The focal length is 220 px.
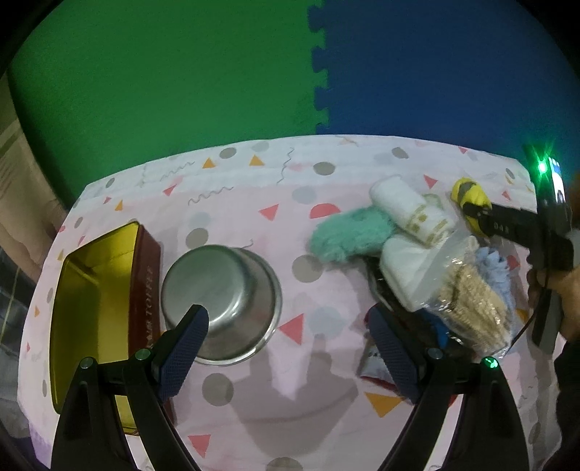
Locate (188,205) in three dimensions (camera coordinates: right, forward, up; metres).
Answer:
(-0.145, 0.297, 0.057)

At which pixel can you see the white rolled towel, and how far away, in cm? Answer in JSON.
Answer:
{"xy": [406, 207], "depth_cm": 17.4}

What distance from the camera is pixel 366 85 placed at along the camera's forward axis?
11.23 inches

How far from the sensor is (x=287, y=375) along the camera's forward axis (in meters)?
0.17

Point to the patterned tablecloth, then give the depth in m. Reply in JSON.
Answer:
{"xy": [254, 188], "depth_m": 0.299}

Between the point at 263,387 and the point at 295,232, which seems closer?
the point at 263,387

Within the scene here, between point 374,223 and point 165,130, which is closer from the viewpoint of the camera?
point 374,223

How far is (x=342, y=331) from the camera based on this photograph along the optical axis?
0.19m

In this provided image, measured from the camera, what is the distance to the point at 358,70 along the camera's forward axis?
0.868ft

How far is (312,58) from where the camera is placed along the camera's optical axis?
0.840 ft

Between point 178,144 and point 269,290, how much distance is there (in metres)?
0.36

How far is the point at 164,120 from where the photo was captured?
0.33 meters

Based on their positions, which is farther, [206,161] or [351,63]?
[206,161]

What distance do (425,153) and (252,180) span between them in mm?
302

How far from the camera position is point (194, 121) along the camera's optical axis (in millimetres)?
340

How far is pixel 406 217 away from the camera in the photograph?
6.77 inches

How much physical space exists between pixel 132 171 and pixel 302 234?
0.41 m

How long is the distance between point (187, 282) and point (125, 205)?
273 millimetres

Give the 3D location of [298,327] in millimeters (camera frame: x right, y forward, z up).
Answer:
(8, 193, -74)
